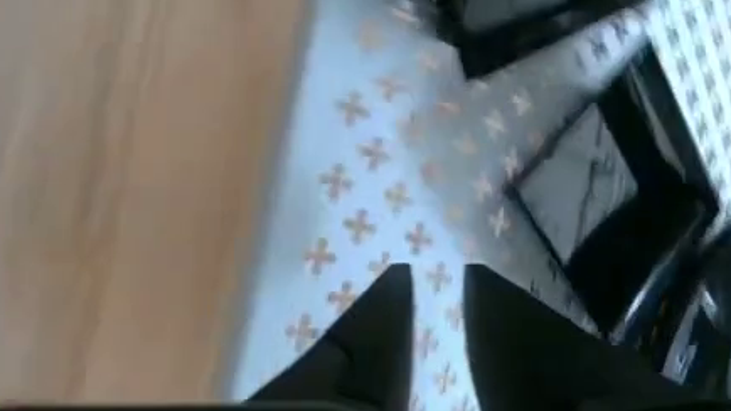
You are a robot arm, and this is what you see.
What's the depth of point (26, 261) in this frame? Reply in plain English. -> Point (26, 261) sits 20.8 centimetres from the camera.
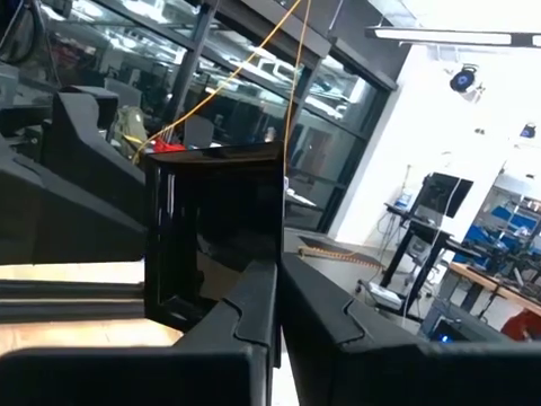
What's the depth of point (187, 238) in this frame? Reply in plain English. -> Point (187, 238) sits 14.0 centimetres from the camera.
